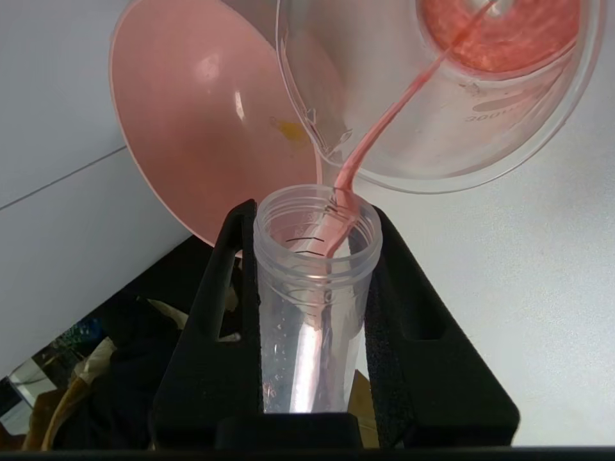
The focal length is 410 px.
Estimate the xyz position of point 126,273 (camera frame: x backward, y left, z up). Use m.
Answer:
(-0.689, 0.313, -0.074)

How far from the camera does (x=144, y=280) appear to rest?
2.665 feet

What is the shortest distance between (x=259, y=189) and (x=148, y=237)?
17.45 inches

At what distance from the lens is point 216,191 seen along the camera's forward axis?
28.2 cm

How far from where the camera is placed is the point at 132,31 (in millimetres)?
211

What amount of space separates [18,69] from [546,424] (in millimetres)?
427

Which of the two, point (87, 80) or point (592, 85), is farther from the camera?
point (87, 80)

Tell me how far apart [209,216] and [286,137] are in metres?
0.07

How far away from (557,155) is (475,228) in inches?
2.36

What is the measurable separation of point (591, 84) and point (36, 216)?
0.43m

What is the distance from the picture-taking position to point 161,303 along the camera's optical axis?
828 mm

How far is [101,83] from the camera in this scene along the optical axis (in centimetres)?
32.4

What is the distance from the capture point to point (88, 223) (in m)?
0.47

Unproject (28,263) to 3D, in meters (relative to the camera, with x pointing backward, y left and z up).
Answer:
(-0.421, 0.302, -0.036)

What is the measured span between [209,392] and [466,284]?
23.6 cm

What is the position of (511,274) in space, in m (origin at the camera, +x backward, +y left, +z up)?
(-0.251, -0.118, -0.026)

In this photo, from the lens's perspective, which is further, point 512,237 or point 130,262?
point 130,262

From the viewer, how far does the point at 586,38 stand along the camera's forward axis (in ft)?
0.55

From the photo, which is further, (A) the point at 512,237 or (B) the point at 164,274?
(B) the point at 164,274

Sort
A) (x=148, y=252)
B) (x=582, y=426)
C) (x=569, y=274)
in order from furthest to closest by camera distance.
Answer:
(x=148, y=252), (x=582, y=426), (x=569, y=274)

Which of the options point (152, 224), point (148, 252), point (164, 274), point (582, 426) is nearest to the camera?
point (582, 426)

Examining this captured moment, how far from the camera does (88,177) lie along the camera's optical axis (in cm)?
40.3

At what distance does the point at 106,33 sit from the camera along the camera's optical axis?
0.29m
